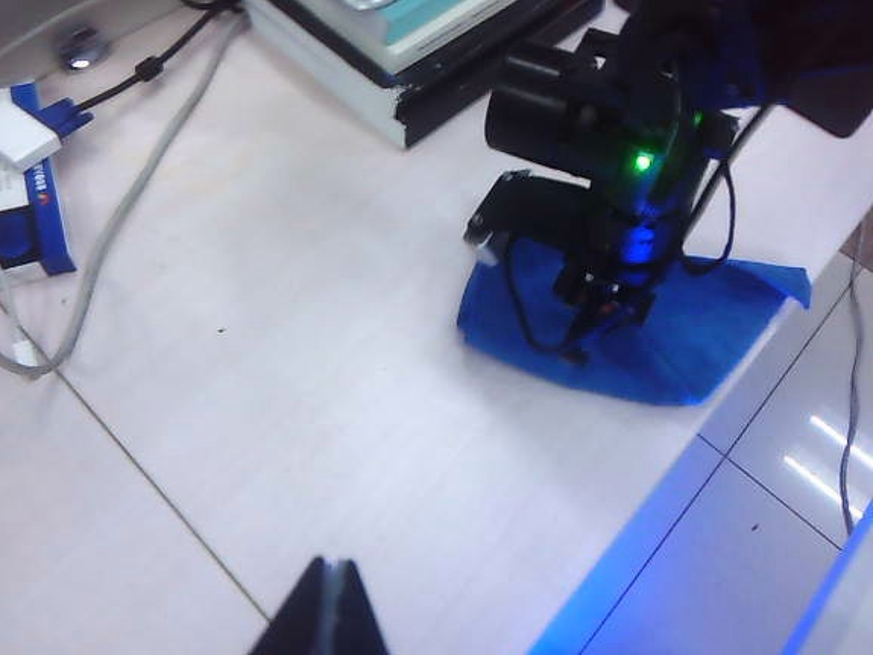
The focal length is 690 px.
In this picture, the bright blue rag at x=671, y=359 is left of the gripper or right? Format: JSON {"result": "right"}
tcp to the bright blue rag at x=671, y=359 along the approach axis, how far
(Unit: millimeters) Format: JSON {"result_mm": 344}
